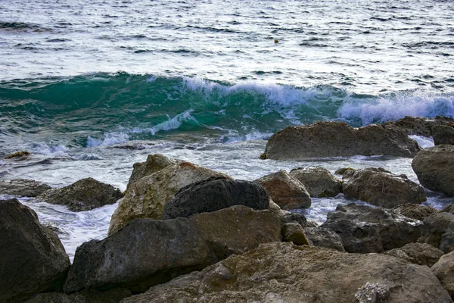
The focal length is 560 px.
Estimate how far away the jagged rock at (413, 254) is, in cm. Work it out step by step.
Edges: (385, 251), (435, 262)
True size ≈ 30.2 cm
Size in the image = √((435 − 385)² + (262 − 251)²) = 51 px
Depth = focal length × true size ÷ size in the image = 560 × 30.2 ÷ 51 = 331.6 cm
